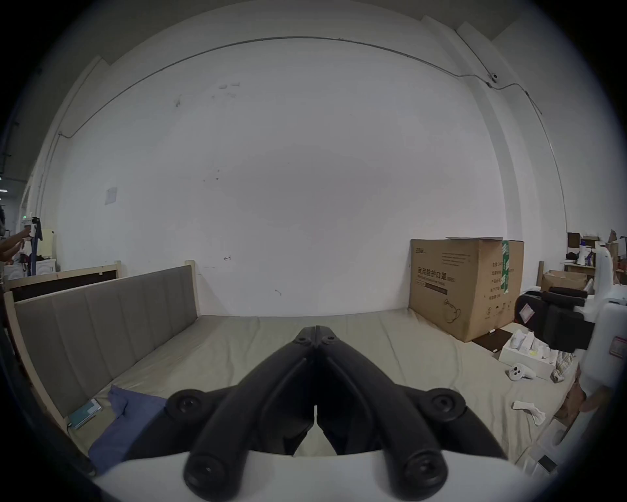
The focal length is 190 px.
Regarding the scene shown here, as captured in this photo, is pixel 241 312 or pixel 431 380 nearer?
pixel 431 380

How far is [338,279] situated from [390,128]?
1198 mm

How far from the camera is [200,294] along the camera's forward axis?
3.673 feet

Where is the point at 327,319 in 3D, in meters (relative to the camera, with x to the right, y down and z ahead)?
(0.084, 0.418, 1.107)

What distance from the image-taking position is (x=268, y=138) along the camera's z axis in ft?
3.638

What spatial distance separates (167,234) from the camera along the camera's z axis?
108.5cm

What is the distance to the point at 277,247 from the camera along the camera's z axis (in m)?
1.149

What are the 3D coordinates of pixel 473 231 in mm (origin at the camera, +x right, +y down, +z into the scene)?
(1397, -176, 1226)

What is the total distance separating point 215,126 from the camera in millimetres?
1078

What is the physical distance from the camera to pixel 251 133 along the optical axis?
43.30 inches

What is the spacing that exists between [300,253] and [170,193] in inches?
42.82

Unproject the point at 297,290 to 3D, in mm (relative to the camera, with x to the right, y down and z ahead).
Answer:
(-107, 245, 1167)

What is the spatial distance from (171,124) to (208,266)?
1.320 meters

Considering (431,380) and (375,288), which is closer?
(431,380)

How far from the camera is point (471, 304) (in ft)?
2.087

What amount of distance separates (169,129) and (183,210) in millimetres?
823

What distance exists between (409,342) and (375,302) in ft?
1.563

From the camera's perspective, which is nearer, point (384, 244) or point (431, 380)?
point (431, 380)

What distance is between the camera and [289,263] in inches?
45.57

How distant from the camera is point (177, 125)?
41.27 inches

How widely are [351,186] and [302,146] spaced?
0.430 metres
